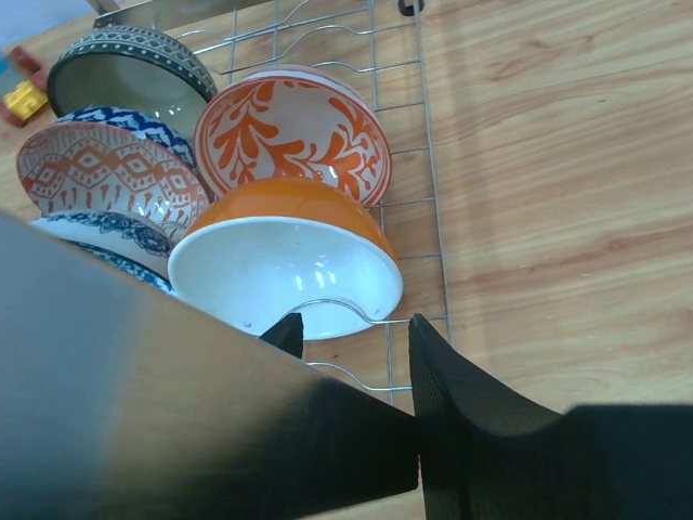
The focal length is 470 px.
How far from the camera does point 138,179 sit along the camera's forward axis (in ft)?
0.948

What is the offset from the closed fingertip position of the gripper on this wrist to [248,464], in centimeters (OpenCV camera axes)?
(-1.5, 0.5, -9.4)

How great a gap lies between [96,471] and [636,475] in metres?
0.043

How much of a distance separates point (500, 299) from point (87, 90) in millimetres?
303

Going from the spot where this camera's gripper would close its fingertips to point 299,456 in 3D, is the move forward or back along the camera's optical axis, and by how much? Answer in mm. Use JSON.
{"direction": "back", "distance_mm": 85}

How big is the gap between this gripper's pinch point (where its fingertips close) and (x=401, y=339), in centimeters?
16.6

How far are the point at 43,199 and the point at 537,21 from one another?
38.7cm

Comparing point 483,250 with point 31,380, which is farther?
point 483,250

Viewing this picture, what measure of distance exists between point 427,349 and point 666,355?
228 mm

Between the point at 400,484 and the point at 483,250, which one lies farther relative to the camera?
the point at 483,250

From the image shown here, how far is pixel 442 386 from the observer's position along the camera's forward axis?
8.3cm

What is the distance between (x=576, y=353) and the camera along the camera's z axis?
0.272 meters

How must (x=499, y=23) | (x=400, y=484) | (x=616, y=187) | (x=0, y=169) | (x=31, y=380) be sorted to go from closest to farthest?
(x=31, y=380)
(x=400, y=484)
(x=616, y=187)
(x=499, y=23)
(x=0, y=169)

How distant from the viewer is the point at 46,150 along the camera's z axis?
283mm

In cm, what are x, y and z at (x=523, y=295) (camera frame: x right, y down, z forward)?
(11.5, 2.3, 29.5)

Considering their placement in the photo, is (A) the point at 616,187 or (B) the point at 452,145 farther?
(B) the point at 452,145

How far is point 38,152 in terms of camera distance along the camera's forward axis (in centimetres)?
28.3

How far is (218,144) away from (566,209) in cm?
22.9

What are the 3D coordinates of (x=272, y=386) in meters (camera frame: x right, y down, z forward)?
(-0.009, 0.016, 0.060)

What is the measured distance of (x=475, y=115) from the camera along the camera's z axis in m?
0.355

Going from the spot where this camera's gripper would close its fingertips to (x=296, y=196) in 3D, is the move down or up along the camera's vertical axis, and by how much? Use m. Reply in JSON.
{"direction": "up", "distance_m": 0.048}

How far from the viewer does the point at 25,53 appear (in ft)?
1.745

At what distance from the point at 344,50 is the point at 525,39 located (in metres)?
0.157

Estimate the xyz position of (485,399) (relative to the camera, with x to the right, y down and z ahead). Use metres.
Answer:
(0.023, 0.023, 0.076)

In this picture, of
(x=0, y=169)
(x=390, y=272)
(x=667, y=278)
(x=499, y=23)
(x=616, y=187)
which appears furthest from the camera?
(x=0, y=169)

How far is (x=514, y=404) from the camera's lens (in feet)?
0.243

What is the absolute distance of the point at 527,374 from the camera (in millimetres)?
276
